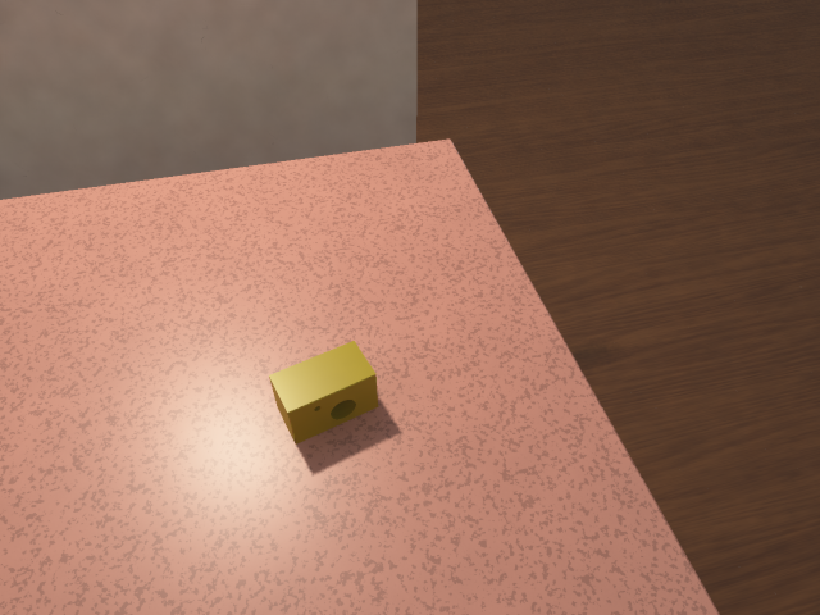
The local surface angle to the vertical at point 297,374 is 90°.
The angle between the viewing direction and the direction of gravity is 44°.
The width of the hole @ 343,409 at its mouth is 1.8cm.
